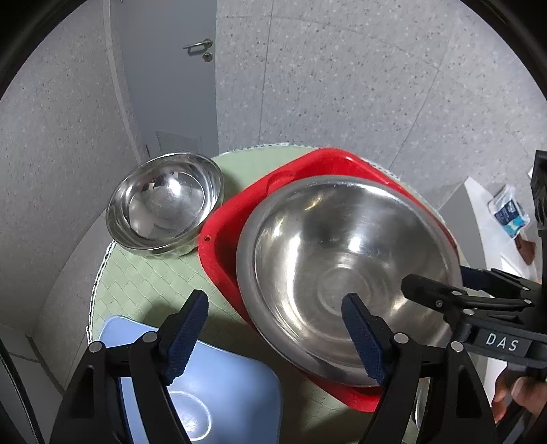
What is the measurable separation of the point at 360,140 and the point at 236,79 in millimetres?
695

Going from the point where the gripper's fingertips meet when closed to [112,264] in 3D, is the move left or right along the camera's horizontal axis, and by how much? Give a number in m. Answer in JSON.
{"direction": "left", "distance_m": 0.266}

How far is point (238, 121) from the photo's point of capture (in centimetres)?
108.5

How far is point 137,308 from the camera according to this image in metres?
0.252

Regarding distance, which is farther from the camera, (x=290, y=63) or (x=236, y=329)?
(x=290, y=63)

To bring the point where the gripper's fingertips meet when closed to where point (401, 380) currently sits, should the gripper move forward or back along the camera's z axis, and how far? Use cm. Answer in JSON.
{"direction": "back", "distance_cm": 8.1}

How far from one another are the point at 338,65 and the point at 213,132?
0.873 metres

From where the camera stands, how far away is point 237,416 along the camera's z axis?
0.583 ft

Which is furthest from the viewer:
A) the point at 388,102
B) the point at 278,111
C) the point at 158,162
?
the point at 278,111

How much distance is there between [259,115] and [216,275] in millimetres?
1050

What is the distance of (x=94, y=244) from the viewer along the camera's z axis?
1.200 meters

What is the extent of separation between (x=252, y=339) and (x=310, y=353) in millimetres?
138

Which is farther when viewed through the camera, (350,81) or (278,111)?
(278,111)

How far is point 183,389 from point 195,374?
2.8cm

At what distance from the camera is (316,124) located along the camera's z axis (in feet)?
3.011

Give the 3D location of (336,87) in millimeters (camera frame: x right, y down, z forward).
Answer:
(274, -639, 725)

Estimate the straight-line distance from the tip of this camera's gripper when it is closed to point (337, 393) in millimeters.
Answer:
120

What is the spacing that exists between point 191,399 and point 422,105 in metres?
1.103

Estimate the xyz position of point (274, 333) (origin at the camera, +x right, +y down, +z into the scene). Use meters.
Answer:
(0.001, 0.072, 0.146)

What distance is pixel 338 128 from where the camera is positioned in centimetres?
88.4

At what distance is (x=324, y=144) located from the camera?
3.236ft

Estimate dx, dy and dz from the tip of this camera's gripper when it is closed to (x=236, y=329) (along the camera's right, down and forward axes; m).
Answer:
(-0.048, 0.088, 0.128)

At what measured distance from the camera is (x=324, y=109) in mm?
836

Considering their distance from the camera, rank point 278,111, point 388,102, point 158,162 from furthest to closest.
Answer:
point 278,111, point 388,102, point 158,162

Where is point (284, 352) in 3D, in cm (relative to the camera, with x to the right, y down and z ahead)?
(0.9, 8.4, 13.9)

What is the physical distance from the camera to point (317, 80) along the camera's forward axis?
736mm

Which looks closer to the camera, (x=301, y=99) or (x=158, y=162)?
(x=158, y=162)
